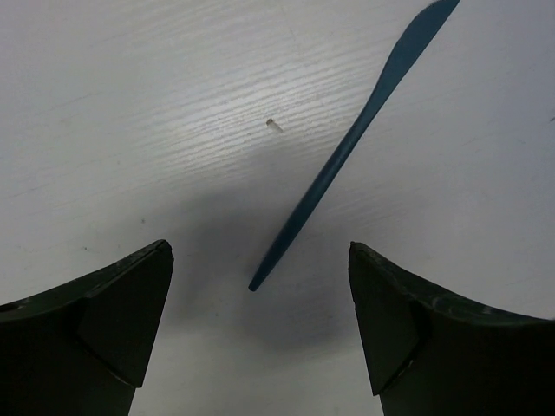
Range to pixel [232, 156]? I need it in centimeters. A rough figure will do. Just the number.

18

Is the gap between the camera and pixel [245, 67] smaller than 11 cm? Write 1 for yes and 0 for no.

0

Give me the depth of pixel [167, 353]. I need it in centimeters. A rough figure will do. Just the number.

20

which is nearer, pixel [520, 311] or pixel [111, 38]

pixel [111, 38]

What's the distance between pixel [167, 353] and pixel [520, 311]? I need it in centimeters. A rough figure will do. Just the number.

21

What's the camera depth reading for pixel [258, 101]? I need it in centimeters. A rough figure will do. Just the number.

18

